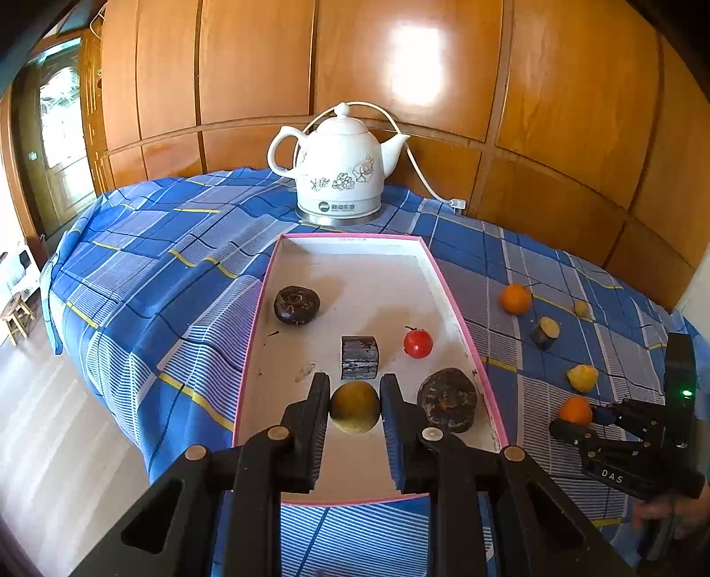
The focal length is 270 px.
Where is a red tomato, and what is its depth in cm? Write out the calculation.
Position in the image: (418, 343)
Opposite edges: (415, 358), (421, 329)
Size in pixels = √((421 − 415)² + (358 − 329)²) = 30 px
Physical size ≈ 2.7 cm
Distance = focal length × physical size ÷ size in pixels = 270 × 2.7 ÷ 30 = 24.3 cm
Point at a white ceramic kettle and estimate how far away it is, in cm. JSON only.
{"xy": [339, 167], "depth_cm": 36.5}
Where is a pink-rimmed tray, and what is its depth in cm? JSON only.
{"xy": [399, 288], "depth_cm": 31.4}
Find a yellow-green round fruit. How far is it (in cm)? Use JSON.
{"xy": [355, 407], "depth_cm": 10.2}
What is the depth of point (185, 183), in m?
0.597
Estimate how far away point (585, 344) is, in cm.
27.9
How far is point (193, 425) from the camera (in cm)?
17.1
